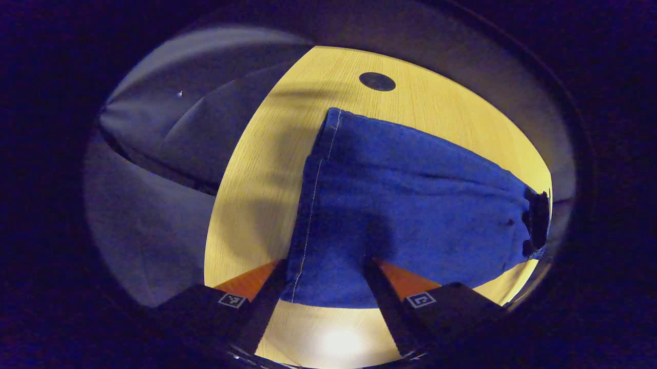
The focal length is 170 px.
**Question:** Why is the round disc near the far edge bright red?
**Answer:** The round disc isn't red; it is black or very dark.

**Question:** Depth estimate for the jeans at [410, 195], please.
**Answer:** 6.1 in

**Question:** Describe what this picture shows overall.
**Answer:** A blue denim garment lies spread out on a yellowish wood-grain table, seen through a wide, rounded camera view with dark edges. Two gripper fingers with orange parts and square printed markers reach in from the bottom. A dark round disc sits on the table beyond the garment, and dark grey material is visible to the left.

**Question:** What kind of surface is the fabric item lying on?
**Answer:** A light wood-grain tabletop

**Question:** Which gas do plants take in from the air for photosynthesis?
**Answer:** Carbon dioxide

